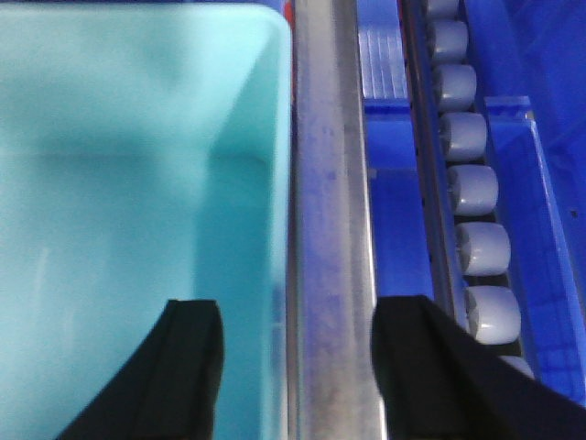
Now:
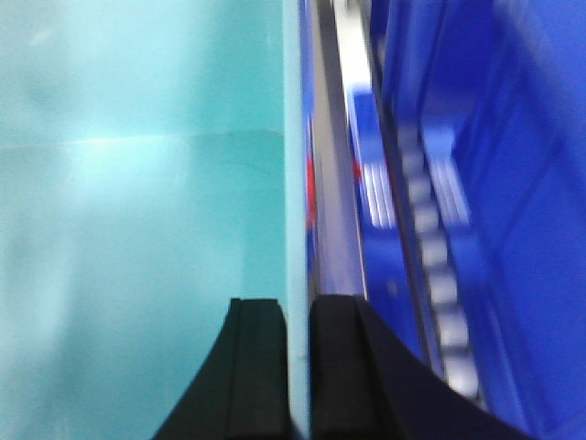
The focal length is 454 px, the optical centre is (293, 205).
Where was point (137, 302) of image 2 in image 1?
out of view
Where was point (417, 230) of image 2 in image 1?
[445, 100]
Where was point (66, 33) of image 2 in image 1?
out of view
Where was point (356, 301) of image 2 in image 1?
on the gripper
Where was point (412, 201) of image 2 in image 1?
[440, 54]
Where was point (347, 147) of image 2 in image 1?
out of view
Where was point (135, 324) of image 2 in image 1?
out of view
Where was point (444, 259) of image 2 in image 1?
[484, 147]
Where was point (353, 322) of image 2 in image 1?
on the gripper
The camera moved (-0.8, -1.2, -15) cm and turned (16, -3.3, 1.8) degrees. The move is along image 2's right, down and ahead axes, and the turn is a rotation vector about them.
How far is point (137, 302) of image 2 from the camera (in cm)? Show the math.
In image 1: out of view, so can't triangulate
Estimated depth ≈ 20.4 cm
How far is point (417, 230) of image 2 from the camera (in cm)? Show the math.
In image 1: (445, 100)
Lens distortion: small
Corrected for the turn = (445, 100) rotated by (-16, 3.3, -1.8) degrees = (469, 223)
Parallax in x = 469 - 417 = 52 px
Pixels from centre = 469 - 293 = 176 px
Depth = (focal length · move right - pixels from centre · move ahead) / parallax = (454 · (-0.8) - 176 · (-15)) / 52 = (-363.2 - (-2640)) / 52 = 2276.8 / 52 = 43.8 cm
